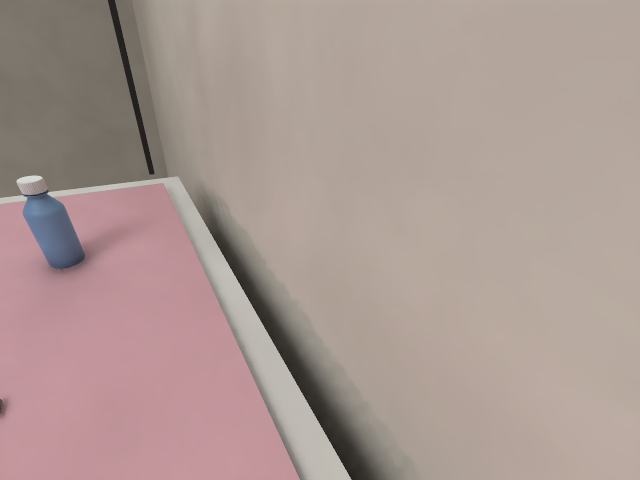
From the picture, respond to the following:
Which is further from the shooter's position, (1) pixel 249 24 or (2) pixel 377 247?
(1) pixel 249 24

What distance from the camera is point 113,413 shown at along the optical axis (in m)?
0.28

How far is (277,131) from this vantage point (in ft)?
1.10

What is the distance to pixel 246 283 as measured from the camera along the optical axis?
622mm

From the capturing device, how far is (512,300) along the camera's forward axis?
6.03 inches

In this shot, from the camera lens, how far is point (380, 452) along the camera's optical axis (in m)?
0.31

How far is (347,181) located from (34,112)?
2923 mm

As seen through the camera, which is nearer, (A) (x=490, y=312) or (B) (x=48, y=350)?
(A) (x=490, y=312)

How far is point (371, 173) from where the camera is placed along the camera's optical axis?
0.724 feet

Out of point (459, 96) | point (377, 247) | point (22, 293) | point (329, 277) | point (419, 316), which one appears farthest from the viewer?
point (22, 293)

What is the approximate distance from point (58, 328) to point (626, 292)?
1.617ft

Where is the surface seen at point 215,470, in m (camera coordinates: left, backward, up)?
(0.087, -0.250, -0.192)

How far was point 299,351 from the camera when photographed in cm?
44.4

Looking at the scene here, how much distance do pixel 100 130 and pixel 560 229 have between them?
119.88 inches

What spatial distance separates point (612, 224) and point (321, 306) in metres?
0.27

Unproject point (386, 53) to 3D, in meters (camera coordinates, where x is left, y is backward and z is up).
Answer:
(-0.041, -0.184, 0.114)

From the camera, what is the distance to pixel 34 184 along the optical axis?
376mm

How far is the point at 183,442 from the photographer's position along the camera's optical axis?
26.5 cm

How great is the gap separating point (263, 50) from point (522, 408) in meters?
0.37

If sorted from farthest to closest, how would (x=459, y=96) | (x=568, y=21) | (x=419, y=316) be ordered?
1. (x=419, y=316)
2. (x=459, y=96)
3. (x=568, y=21)

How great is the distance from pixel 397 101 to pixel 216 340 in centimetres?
31.7

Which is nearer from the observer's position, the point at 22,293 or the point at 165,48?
the point at 22,293

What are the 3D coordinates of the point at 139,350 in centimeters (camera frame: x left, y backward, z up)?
(20.3, -33.7, -12.4)
